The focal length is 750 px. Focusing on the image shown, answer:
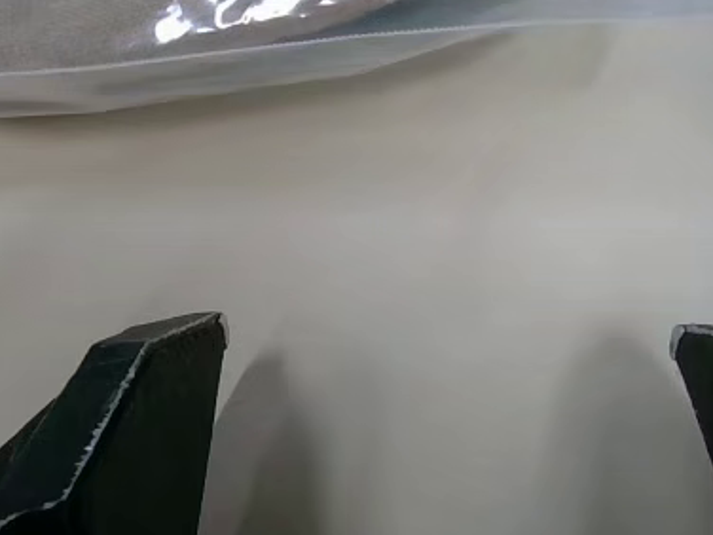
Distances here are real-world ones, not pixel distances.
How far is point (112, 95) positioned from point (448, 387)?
0.094m

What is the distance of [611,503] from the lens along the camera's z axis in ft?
0.308

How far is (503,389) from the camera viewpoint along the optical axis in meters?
0.108

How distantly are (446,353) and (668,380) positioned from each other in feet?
0.108

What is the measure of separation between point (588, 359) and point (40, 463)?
0.256ft

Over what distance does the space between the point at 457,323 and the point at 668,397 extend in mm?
33

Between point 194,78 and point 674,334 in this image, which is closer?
point 674,334

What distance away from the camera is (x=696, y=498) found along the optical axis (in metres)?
0.091

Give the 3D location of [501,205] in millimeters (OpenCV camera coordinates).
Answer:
(27, -11, 140)

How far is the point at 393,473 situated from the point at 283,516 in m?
0.016

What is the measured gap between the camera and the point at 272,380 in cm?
11.5

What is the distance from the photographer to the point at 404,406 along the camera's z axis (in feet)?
0.354

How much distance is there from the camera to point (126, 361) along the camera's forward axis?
7.5 cm

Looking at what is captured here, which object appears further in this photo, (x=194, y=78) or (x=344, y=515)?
(x=194, y=78)

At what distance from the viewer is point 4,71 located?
159mm

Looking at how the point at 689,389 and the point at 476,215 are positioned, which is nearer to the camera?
the point at 689,389

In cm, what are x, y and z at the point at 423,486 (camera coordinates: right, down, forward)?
(0.9, 3.0, 9.9)

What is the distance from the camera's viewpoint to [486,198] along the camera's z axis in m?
0.142

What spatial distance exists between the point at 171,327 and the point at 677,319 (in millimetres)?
76

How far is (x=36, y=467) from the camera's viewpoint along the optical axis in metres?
0.062

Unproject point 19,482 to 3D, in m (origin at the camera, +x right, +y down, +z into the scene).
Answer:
(-0.027, 0.017, 0.061)
